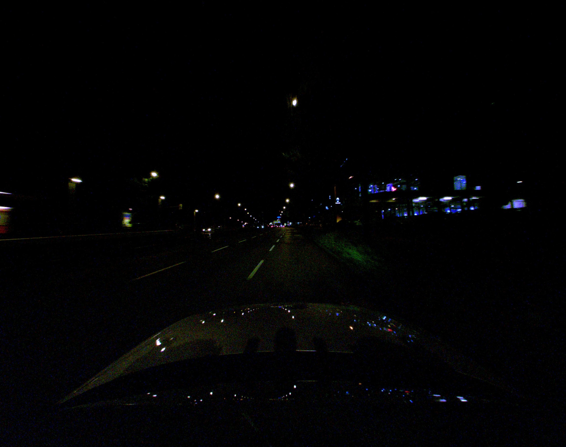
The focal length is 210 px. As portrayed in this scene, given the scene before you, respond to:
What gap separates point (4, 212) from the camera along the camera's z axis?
12076 millimetres

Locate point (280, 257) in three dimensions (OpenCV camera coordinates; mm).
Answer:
(-278, 1551, 9529)

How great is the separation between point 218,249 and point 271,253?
12.5ft

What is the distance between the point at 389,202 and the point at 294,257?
4605cm

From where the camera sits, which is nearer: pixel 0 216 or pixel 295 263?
pixel 295 263

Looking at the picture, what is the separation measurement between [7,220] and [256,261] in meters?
15.5

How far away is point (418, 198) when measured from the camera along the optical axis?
144 feet

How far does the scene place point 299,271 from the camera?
6580 mm

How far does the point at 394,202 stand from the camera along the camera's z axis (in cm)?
4650

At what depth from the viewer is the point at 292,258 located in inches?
353

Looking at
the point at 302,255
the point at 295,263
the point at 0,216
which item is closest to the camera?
the point at 295,263

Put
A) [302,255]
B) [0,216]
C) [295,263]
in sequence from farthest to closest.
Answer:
1. [0,216]
2. [302,255]
3. [295,263]

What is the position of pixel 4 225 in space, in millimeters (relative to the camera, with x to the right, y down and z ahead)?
(-16159, 197, 12095)

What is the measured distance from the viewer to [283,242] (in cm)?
1662

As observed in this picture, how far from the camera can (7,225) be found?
40.2ft

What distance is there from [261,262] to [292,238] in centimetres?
1352

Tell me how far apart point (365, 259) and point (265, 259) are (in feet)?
13.9

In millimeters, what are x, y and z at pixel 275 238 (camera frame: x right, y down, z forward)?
(-1187, 1616, 21821)

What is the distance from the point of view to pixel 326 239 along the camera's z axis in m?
13.3

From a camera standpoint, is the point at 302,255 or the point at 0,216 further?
the point at 0,216

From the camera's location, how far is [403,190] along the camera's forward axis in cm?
3657

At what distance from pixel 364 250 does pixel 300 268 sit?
252 centimetres
